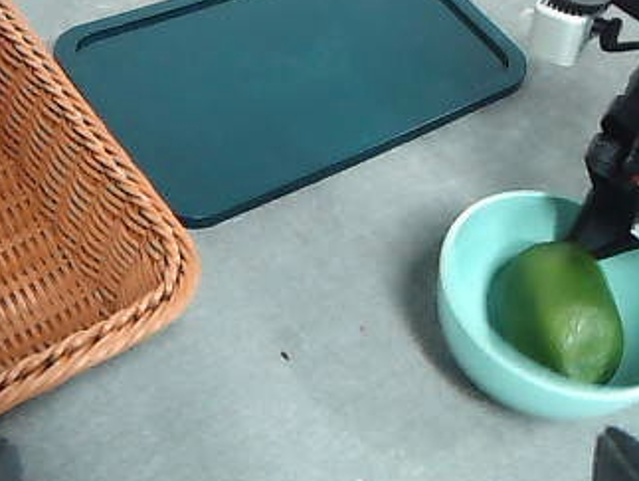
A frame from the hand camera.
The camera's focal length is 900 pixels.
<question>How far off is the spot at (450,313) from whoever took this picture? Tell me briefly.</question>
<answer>Roughly 15.9 inches.</answer>
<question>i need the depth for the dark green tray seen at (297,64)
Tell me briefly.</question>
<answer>Somewhere near 21.4 inches.</answer>
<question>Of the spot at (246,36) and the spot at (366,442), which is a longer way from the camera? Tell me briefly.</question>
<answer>The spot at (246,36) is the more distant one.</answer>
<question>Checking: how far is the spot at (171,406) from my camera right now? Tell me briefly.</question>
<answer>About 16.1 inches.</answer>
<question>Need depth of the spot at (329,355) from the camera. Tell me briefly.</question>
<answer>Close to 17.2 inches.</answer>
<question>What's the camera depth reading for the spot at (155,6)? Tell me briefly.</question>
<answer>21.8 inches.</answer>
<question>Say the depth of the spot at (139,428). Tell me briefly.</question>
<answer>Around 15.8 inches.</answer>
